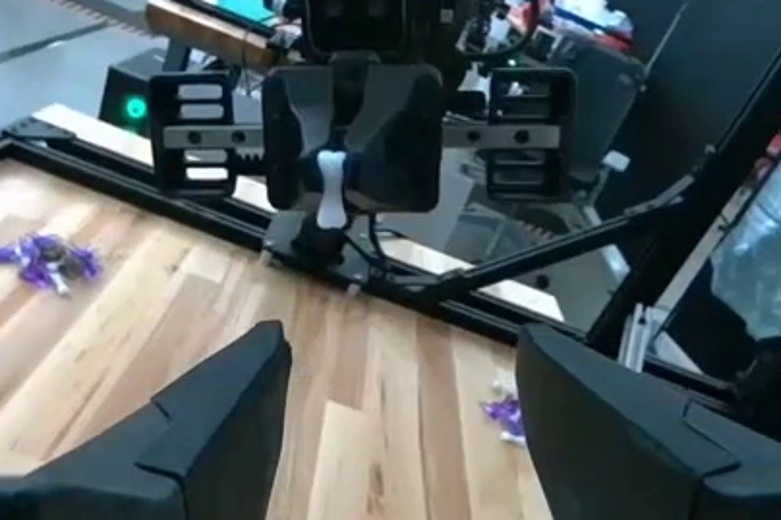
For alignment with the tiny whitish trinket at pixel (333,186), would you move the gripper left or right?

Left.

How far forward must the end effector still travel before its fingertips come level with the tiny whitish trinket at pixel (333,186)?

Approximately 4.5 inches.

